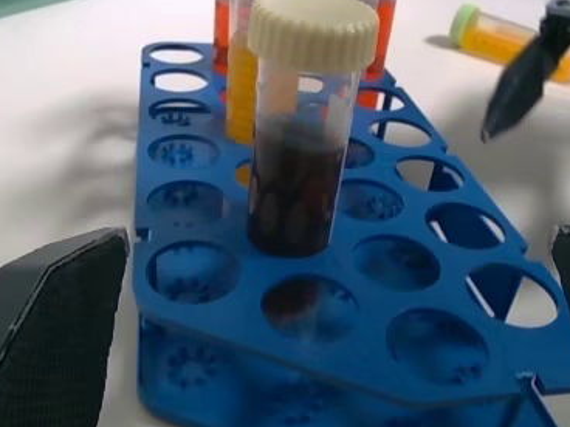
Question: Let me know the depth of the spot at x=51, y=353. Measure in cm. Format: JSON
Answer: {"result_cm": 7.2}

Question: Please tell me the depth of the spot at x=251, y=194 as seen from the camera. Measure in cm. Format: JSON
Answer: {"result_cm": 17.9}

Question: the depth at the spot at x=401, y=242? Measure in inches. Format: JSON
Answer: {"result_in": 7.6}

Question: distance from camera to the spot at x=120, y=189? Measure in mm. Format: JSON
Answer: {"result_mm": 284}

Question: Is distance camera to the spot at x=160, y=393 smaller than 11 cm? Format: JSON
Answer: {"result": false}

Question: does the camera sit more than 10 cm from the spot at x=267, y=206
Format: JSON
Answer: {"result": true}

